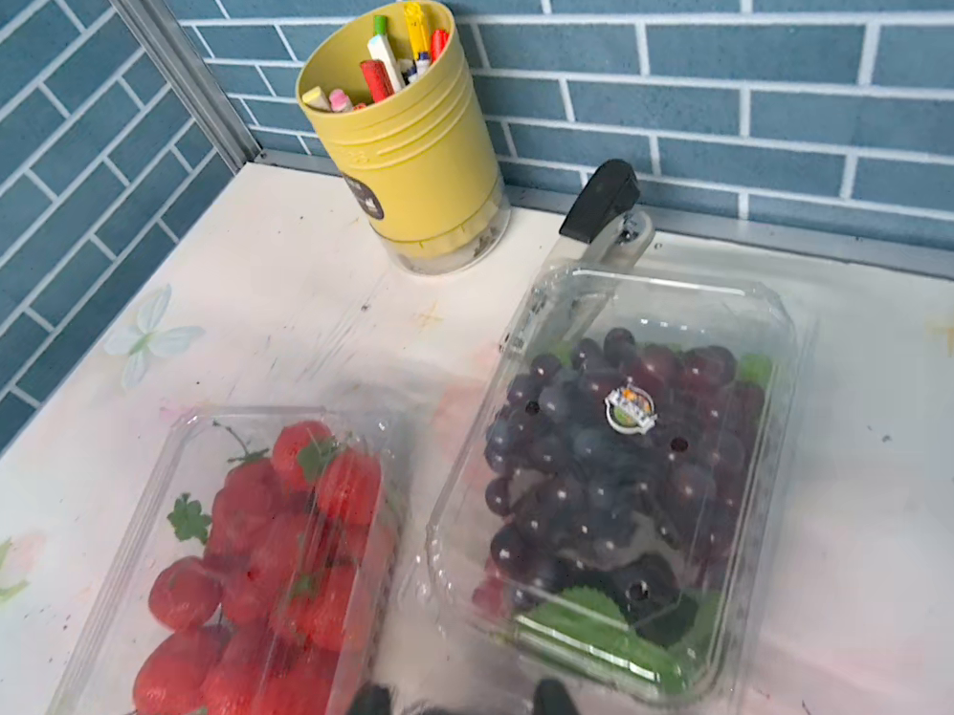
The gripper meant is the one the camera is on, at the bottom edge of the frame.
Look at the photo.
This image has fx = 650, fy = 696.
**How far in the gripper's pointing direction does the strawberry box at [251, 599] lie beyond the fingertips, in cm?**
19.6 cm

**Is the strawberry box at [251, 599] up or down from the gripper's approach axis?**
down

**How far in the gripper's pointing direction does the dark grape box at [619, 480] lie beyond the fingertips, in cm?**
17.8 cm

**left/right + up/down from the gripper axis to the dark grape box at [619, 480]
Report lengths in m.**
right by 0.079 m and down by 0.099 m

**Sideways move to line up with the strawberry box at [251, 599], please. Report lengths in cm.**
left by 10.8 cm

